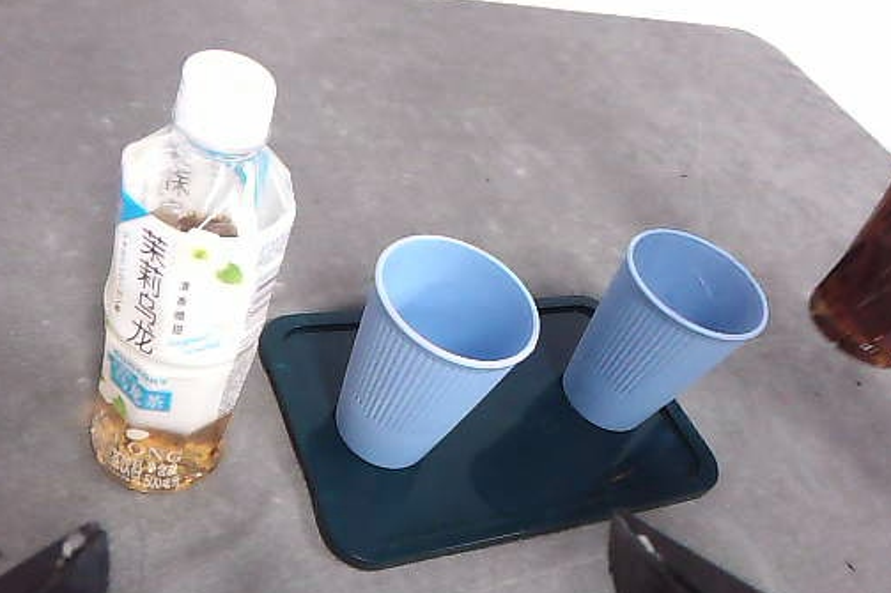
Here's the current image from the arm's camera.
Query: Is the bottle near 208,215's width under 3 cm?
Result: No
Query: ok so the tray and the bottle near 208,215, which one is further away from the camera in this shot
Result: It's the tray.
